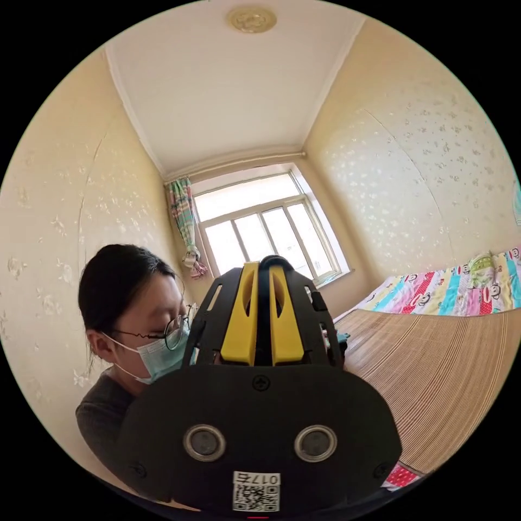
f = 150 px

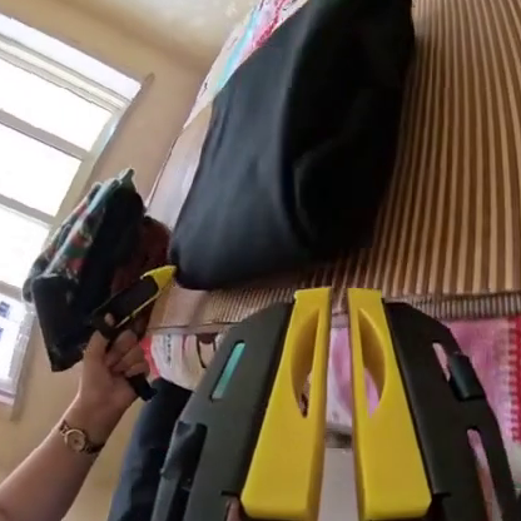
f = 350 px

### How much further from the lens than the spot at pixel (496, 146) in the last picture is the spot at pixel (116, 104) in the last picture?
1.92 metres farther.

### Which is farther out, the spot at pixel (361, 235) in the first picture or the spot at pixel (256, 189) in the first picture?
I think the spot at pixel (256, 189) in the first picture.

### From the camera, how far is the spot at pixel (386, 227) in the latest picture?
The depth is 0.23 metres.

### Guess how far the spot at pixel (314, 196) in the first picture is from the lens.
That's 2.26 metres.

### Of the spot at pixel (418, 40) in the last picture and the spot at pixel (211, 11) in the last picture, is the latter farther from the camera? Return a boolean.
true

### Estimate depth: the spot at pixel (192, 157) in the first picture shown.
Looks like 1.84 metres.

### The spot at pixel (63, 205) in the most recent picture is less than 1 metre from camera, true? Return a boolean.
false

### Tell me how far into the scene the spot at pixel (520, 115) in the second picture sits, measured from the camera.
Roughly 0.17 metres.

